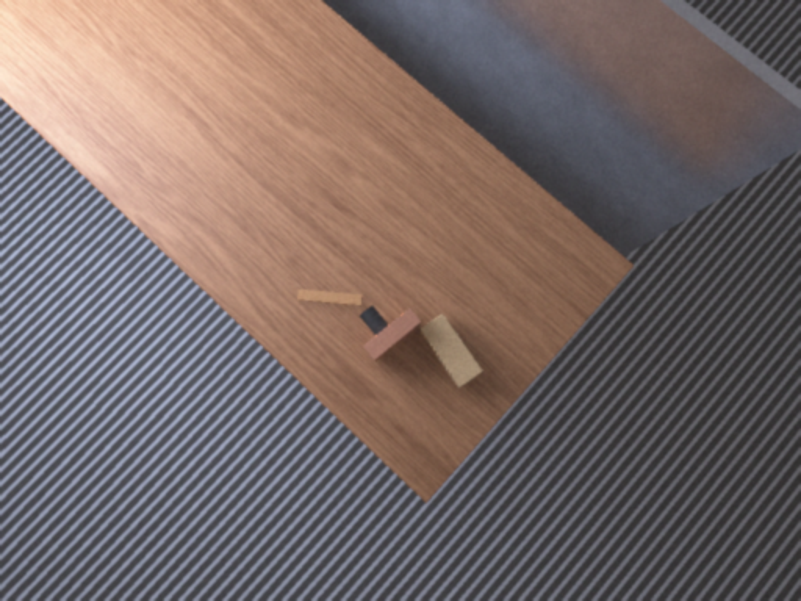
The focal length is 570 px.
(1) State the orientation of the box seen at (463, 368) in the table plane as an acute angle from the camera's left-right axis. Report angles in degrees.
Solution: Around 56°
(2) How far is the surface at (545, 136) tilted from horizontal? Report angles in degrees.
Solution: Around 90°
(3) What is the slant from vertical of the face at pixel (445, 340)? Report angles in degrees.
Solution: Around 90°
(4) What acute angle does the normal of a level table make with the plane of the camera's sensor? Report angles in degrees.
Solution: Around 81°
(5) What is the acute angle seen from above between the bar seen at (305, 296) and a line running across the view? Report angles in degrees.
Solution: Around 5°
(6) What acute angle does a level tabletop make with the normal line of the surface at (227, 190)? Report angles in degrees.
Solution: Around 90°
